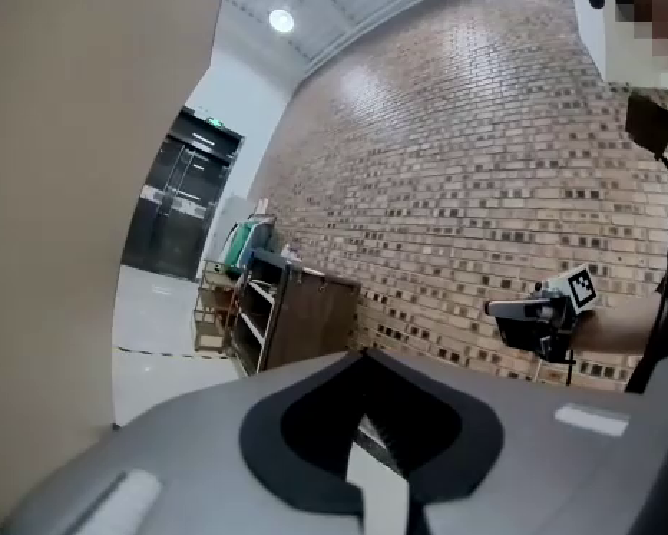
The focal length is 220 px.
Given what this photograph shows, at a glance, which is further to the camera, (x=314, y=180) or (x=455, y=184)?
(x=314, y=180)

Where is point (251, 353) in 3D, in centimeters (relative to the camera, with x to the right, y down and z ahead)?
(-69.1, 72.2, 175.3)

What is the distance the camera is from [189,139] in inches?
134.82

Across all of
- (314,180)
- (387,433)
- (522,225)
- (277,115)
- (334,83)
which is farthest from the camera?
(277,115)

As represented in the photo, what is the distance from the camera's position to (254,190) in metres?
4.07

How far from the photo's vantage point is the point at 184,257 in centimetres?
386.3

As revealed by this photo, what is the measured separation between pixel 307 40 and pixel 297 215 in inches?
184.03

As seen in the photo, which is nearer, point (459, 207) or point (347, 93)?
point (459, 207)

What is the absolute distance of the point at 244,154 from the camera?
4.05 m

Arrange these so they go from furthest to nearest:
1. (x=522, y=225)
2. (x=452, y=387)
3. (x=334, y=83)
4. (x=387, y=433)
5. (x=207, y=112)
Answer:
(x=207, y=112)
(x=334, y=83)
(x=522, y=225)
(x=387, y=433)
(x=452, y=387)

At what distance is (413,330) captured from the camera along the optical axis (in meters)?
1.19

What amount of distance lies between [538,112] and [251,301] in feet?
8.60

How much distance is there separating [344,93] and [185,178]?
3290mm

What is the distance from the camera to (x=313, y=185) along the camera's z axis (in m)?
2.39

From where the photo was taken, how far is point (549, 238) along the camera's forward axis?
2.356 ft

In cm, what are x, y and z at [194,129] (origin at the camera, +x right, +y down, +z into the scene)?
(-282.8, -257.2, 341.1)

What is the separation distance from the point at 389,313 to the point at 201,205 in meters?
4.16

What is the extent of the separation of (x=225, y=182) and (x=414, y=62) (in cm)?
389.3

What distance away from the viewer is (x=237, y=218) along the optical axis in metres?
3.67

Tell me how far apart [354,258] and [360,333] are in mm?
554

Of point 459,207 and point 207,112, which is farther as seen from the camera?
point 207,112

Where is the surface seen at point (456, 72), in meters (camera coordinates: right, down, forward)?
(0.998, -1.633, 1.201)

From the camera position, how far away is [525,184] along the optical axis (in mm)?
821
